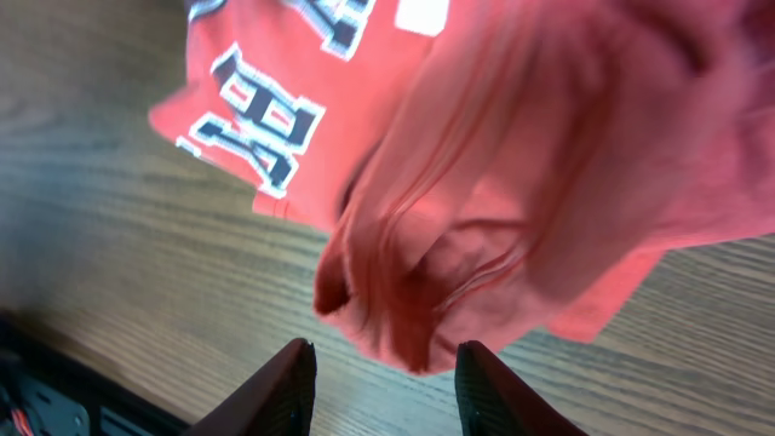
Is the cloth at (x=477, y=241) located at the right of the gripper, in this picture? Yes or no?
Yes.
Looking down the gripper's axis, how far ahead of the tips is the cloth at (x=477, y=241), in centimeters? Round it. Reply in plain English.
The cloth at (x=477, y=241) lies ahead of the gripper tips, along the gripper axis, by 6 cm.
